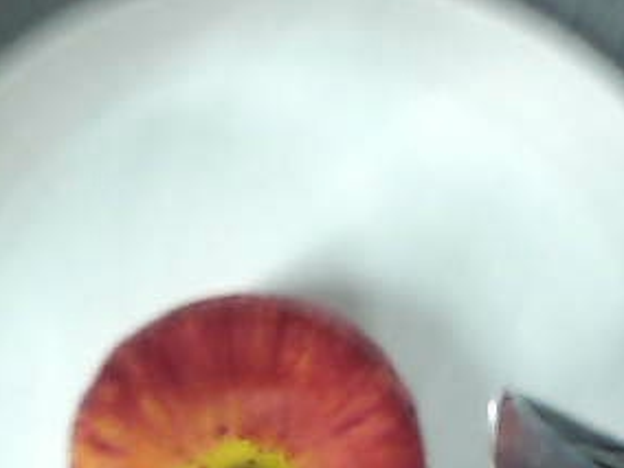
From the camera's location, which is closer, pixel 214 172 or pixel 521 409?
pixel 521 409

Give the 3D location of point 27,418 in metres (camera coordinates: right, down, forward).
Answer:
(-0.066, 0.043, 0.226)

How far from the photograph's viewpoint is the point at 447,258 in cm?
23.1

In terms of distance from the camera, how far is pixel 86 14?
21.6 centimetres

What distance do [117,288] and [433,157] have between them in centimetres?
8.0

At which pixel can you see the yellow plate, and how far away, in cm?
(130,137), 23.4 cm

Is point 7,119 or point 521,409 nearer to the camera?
point 521,409

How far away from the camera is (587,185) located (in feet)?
0.724

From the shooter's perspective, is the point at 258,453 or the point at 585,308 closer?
the point at 258,453

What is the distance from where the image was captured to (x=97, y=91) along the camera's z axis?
22.6 cm

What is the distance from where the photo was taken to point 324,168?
0.768 feet

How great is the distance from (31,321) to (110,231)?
28mm

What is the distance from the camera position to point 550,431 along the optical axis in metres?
0.124

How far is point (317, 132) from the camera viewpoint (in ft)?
0.768

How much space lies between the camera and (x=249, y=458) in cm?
16.4

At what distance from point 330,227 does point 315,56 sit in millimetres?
40

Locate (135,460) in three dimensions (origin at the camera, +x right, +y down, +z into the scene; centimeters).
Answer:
(-2.9, 3.7, 16.1)
